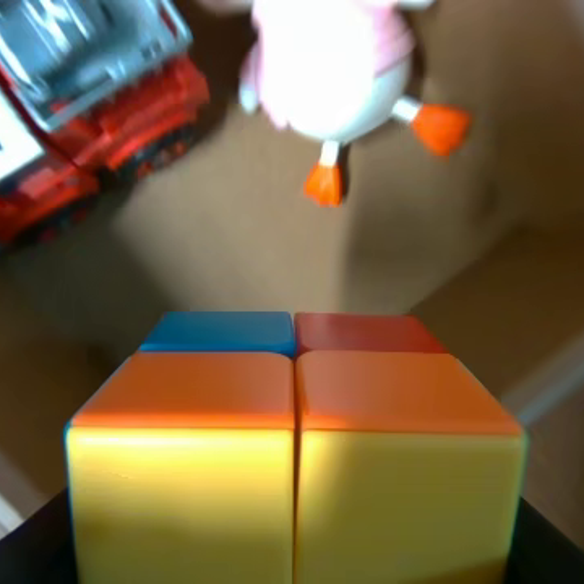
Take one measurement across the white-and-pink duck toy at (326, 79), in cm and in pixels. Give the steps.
Real size ≈ 6.7 cm
Edge pixels: (247, 111), (415, 45)
Apparent size = √((415 - 247)² + (111 - 45)²) = 180 px
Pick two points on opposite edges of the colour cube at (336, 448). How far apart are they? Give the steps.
Real size ≈ 5.0 cm
Edge pixels: (67, 448), (524, 448)
Apparent size = 524 - 67 = 457 px
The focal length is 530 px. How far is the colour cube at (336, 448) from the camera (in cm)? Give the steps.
Depth = focal length × real size / apparent size = 530 × 5.0 / 457 = 5.8 cm
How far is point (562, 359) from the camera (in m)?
0.144
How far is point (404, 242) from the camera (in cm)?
22.6
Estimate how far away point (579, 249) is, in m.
0.186
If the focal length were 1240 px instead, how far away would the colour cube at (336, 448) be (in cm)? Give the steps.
Depth = focal length × real size / apparent size = 1240 × 5.0 / 457 = 13.6 cm
